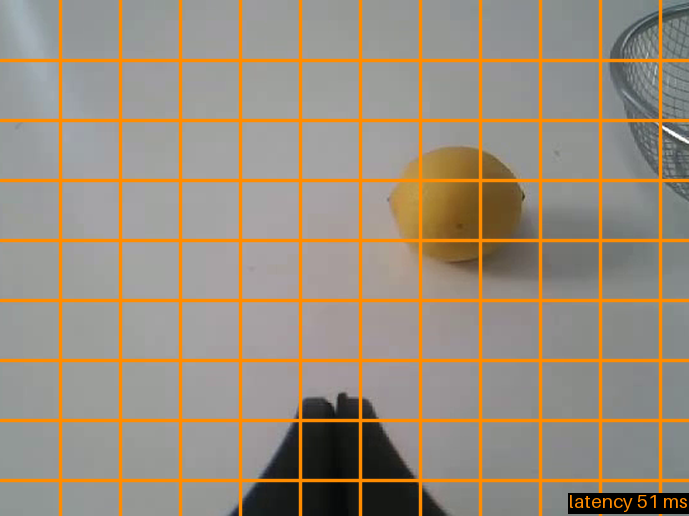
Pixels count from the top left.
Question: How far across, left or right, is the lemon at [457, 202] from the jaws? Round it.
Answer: 6 cm right.

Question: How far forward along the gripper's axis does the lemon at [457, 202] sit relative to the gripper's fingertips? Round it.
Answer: 17 cm.

